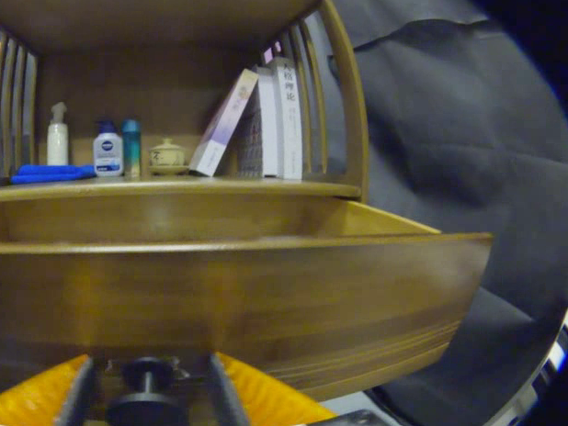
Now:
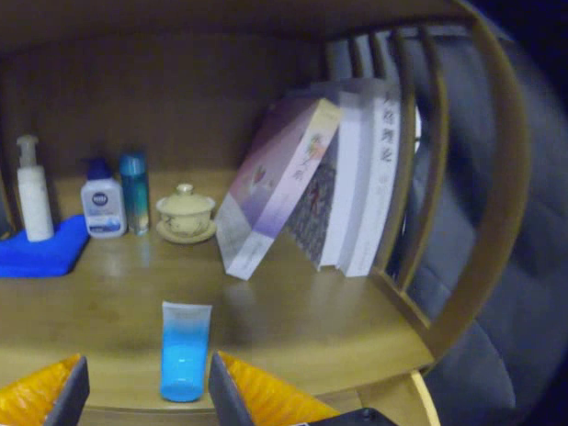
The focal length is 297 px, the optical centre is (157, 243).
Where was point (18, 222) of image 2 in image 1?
[39, 161]
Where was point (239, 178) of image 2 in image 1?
[204, 133]
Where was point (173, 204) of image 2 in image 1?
[158, 146]
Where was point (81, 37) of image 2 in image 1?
[105, 47]
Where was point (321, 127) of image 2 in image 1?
[245, 82]
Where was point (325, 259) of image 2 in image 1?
[266, 168]
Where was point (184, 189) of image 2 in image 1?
[166, 141]
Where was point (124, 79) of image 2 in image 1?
[130, 75]
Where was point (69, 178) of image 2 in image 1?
[83, 138]
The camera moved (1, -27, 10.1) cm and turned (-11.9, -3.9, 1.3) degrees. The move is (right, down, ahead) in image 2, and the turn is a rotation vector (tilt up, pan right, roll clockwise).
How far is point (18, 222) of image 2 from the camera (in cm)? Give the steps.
Same point in image 1: (39, 161)
Lens distortion: too large to triangulate
Depth ~ 47.8 cm
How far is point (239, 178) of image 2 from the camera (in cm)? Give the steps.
Same point in image 1: (204, 133)
Lens distortion: too large to triangulate
Depth ~ 40.9 cm
